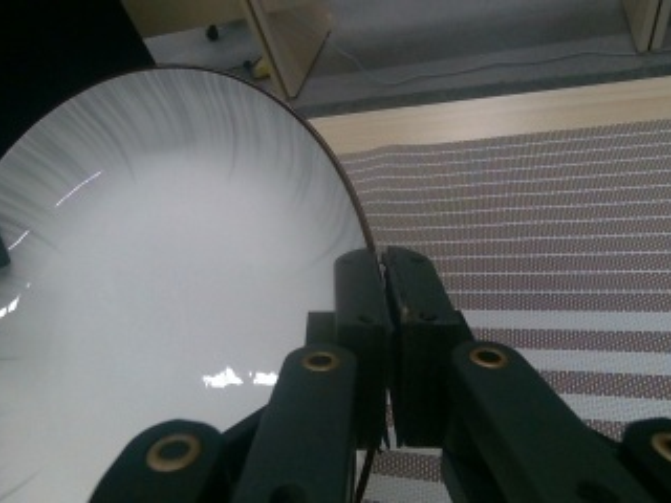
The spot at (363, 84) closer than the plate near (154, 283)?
no

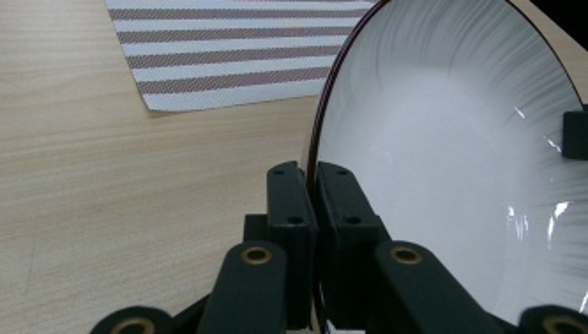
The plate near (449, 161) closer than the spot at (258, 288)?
no

